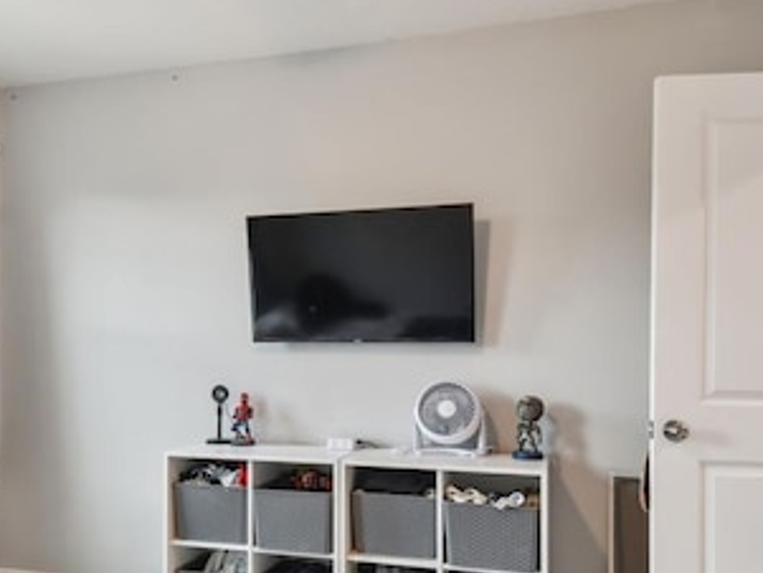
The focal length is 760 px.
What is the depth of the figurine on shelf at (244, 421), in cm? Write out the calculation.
Opposite edges: (242, 392), (243, 445)
Actual span: about 22.1 cm
Span in the image = sqrt((243 - 242)^2 + (445 - 392)^2) = 53 px
Depth = focal length * actual span / span in the image = 760 * 22.1 / 53 = 316.9 cm
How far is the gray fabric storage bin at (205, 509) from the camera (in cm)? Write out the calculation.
Opposite edges: (173, 512), (247, 512)
Actual span: about 28.7 cm
Span in the image = 247 - 173 = 74 px
Depth = focal length * actual span / span in the image = 760 * 28.7 / 74 = 294.8 cm
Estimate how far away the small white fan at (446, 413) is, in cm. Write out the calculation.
Opposite edges: (413, 417), (486, 417)
Actual span: about 27.3 cm
Span in the image = 486 - 413 = 73 px
Depth = focal length * actual span / span in the image = 760 * 27.3 / 73 = 284.2 cm
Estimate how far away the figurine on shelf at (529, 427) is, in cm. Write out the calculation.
Opposite edges: (530, 395), (528, 459)
Actual span: about 23.6 cm
Span in the image = sqrt((530 - 528)^2 + (459 - 395)^2) = 64 px
Depth = focal length * actual span / span in the image = 760 * 23.6 / 64 = 280.2 cm
